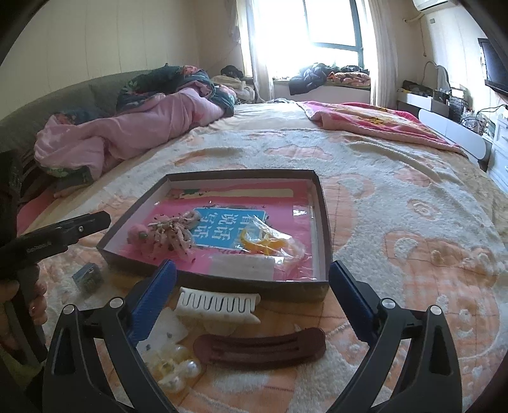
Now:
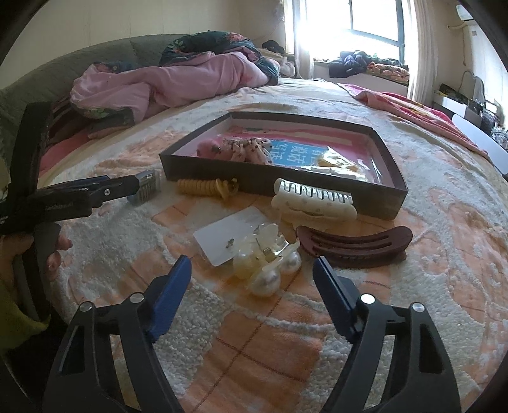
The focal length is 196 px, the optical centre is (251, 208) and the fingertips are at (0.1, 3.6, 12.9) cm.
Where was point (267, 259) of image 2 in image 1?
[166, 371]
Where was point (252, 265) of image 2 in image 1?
[156, 375]
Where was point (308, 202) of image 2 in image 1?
[205, 315]
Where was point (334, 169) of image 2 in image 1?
[250, 256]
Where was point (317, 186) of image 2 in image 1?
[221, 291]
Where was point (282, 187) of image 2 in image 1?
[181, 300]
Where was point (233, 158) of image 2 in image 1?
[154, 249]
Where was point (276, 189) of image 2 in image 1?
[179, 298]
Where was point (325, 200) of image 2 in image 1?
[222, 311]
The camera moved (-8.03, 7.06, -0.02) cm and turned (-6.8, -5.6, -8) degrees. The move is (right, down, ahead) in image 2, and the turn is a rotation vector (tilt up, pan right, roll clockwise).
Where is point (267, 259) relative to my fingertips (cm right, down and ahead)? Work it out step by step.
Match in image 1: (166, 371)
Lens distortion: too large to triangulate
Estimated depth ~ 12.0 cm
Right of the camera = (x - centre x) * depth / focal length = (267 - 251) * 12.0 / 196 = 1.0 cm
Down from the camera = (y - centre y) * depth / focal length = (259 - 208) * 12.0 / 196 = 3.1 cm
Offset = (right, down, depth) - fingertips = (1.0, 3.1, 12.0) - (0.1, 3.6, 12.9) = (0.9, -0.5, -0.9) cm
If I closed now, would that point be between the fingertips? yes
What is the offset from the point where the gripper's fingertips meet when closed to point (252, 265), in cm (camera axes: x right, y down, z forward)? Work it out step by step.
Match in image 1: (156, 375)
Lens distortion: too large to triangulate
Estimated depth ~ 12.0 cm
Right of the camera = (x - centre x) * depth / focal length = (252 - 251) * 12.0 / 196 = 0.1 cm
Down from the camera = (y - centre y) * depth / focal length = (265 - 208) * 12.0 / 196 = 3.5 cm
Offset = (right, down, depth) - fingertips = (0.1, 3.5, 12.0) - (0.1, 3.6, 12.9) = (0.0, -0.1, -0.9) cm
If I closed now, would that point be between the fingertips? yes
